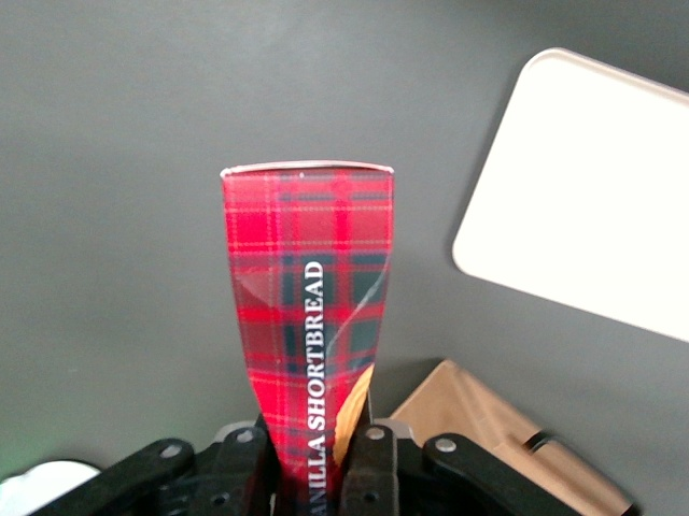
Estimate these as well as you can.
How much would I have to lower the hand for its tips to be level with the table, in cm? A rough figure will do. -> I'd estimate 36 centimetres.
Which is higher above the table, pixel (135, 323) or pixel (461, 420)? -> It's pixel (461, 420).
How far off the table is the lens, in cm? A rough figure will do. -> It's 50 centimetres up.
